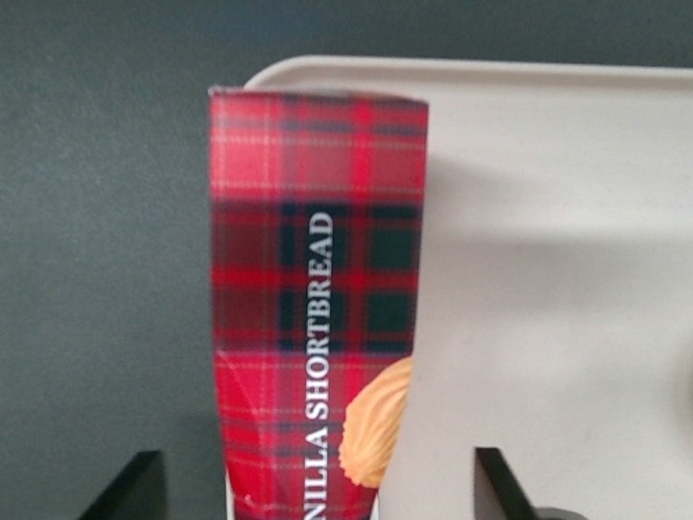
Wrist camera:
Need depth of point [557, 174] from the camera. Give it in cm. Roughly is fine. 21 cm
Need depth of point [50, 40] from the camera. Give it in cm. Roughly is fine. 20 cm
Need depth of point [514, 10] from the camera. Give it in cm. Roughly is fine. 20 cm
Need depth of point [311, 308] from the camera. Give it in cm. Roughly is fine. 10 cm
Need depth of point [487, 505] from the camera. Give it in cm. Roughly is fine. 13 cm
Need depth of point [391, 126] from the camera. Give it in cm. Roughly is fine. 10 cm
